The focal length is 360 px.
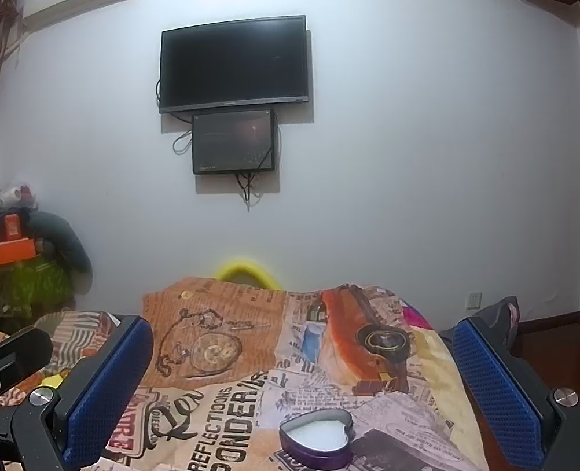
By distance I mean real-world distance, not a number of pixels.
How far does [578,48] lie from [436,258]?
5.348 ft

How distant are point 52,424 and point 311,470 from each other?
0.408m

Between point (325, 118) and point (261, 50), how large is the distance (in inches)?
17.40

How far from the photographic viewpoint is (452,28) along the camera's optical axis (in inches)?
58.09

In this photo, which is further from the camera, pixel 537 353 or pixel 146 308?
pixel 537 353

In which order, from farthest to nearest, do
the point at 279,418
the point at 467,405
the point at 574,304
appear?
the point at 574,304 → the point at 467,405 → the point at 279,418

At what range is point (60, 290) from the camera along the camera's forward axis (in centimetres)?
164.0

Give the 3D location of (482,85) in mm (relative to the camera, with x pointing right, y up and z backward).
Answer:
(983, 761, -1521)

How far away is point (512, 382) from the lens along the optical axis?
78mm

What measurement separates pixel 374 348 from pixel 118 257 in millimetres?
1473

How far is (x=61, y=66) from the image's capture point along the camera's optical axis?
1.618 metres

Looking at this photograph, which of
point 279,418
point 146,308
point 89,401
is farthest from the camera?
point 146,308

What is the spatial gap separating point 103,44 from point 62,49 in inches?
12.93

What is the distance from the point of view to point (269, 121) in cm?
154.9

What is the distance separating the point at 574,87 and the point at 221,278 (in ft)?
7.492

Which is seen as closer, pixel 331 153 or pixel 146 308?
pixel 146 308

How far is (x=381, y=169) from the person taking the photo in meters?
1.632

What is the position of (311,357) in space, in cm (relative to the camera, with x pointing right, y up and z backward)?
(4.9, -28.8, -81.0)

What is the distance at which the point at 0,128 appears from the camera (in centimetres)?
169.4

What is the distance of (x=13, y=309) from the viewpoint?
1.362 meters

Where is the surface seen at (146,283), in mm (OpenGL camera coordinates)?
(-764, -262, -1795)

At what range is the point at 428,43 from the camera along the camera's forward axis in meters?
1.503

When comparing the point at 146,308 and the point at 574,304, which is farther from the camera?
the point at 574,304
